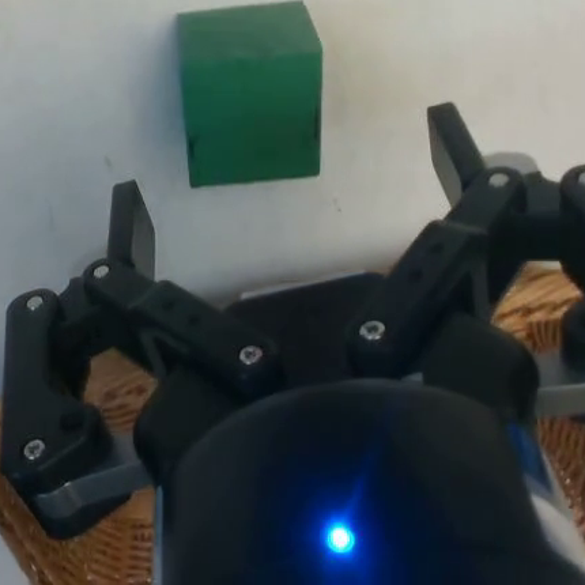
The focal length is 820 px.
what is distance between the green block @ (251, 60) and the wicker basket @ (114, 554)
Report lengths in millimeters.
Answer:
Approximately 303 mm.
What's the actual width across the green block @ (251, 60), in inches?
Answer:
Around 1.9 in across.
